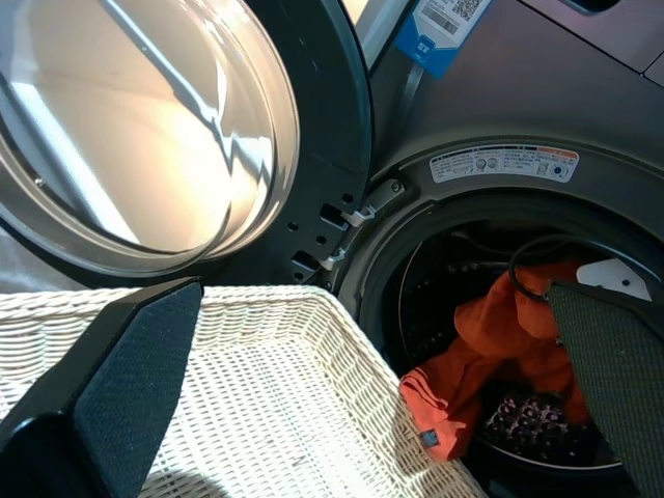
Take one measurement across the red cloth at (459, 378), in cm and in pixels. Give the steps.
Actual size ≈ 15.8 cm
Opposite edges: (405, 398), (555, 344)
Size in pixels = √((555 - 405)² + (398 - 344)²) = 159 px
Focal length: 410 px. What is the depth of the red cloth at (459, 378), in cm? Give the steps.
Distance = focal length × actual size / size in pixels = 410 × 15.8 / 159 = 40.7 cm
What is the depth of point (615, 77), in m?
0.274
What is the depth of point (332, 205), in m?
0.397
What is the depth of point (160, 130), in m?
0.337
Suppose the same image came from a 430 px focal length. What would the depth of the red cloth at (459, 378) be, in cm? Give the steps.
Distance = focal length × actual size / size in pixels = 430 × 15.8 / 159 = 42.7 cm
